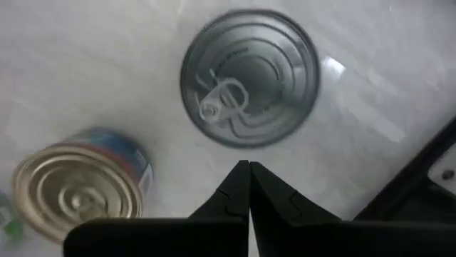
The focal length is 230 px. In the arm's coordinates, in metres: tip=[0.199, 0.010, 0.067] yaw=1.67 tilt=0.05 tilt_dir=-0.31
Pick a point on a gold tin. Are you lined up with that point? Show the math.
Gold tin: at (79, 192)
Going straight down, the gripper lands at: (244, 115)
Error right in the image ≈ -0.114 m
Error up in the image ≈ -0.040 m
Image right, in the arm's axes = (cos(yaw), sin(yaw)) = (cos(1.67), sin(1.67)) = (-0.099, 0.995)
Image up, in the arm's axes = (-sin(yaw), cos(yaw)) = (-0.995, -0.099)
Move = error right × image right + error up × image up = -0.114 × (-0.099, 0.995) + (-0.040) × (-0.995, -0.099) = (0.051, -0.109) m
Goal = tip + move = (0.199, 0.010) + (0.051, -0.109) = (0.250, -0.099) m
Length of the move = √(0.051² + (-0.109)²) = 0.120 m
Lined up (within 0.02 m)? 0.120 ≥ 0.02, so no
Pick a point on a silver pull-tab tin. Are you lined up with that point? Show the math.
Silver pull-tab tin: at (249, 77)
Going straight down, the gripper lands at: (244, 115)
Error right in the image ≈ 0.003 m
Error up in the image ≈ 0.029 m
Image right, in the arm's axes = (cos(yaw), sin(yaw)) = (cos(1.67), sin(1.67)) = (-0.099, 0.995)
Image up, in the arm's axes = (-sin(yaw), cos(yaw)) = (-0.995, -0.099)
Move = error right × image right + error up × image up = 0.003 × (-0.099, 0.995) + 0.029 × (-0.995, -0.099) = (-0.029, 0.000) m
Goal = tip + move = (0.199, 0.010) + (-0.029, 0.000) = (0.170, 0.010) m
Length of the move = √((-0.029)² + 0.000²) = 0.029 m
Lined up (within 0.02 m)? 0.029 ≥ 0.02, so no
